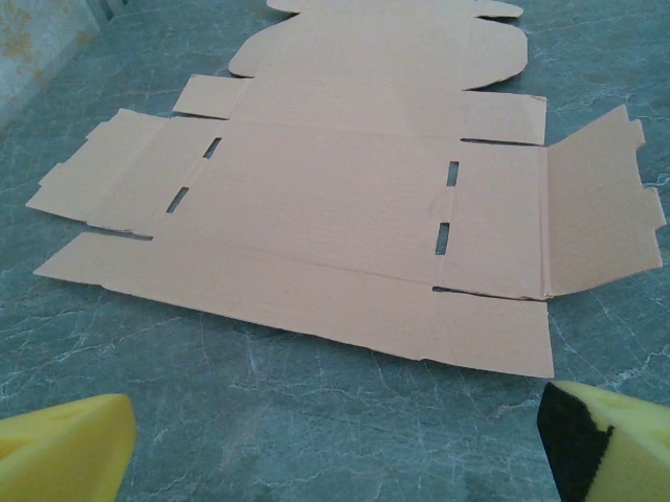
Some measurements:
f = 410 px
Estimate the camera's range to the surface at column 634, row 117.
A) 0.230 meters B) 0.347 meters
A
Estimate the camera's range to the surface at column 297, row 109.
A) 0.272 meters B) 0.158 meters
A
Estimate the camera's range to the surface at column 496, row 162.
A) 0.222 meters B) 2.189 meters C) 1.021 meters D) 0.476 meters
A
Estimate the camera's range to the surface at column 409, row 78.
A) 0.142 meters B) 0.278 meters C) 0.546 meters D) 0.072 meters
B
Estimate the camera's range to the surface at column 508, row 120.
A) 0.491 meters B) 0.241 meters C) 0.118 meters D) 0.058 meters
B
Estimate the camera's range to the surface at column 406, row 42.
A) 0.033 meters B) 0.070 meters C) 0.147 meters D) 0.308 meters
D
